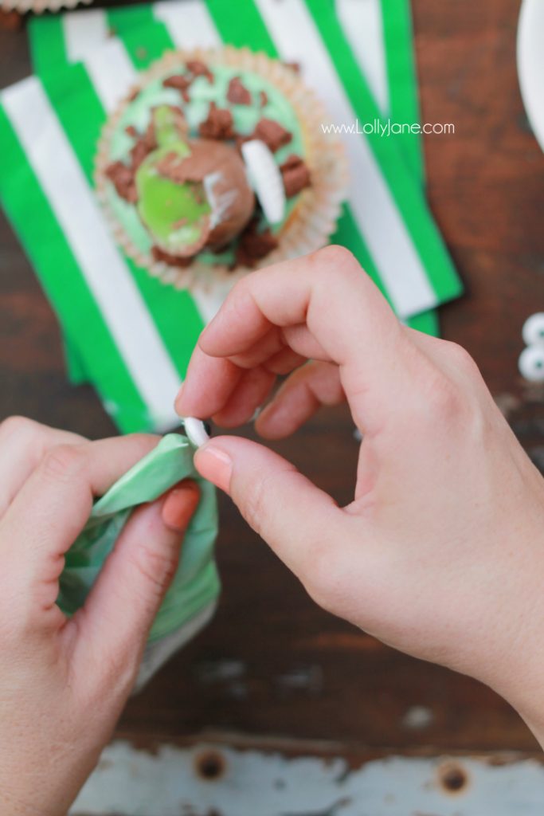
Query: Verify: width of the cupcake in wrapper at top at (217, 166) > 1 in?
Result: yes
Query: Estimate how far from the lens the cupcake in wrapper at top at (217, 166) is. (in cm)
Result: 30.5
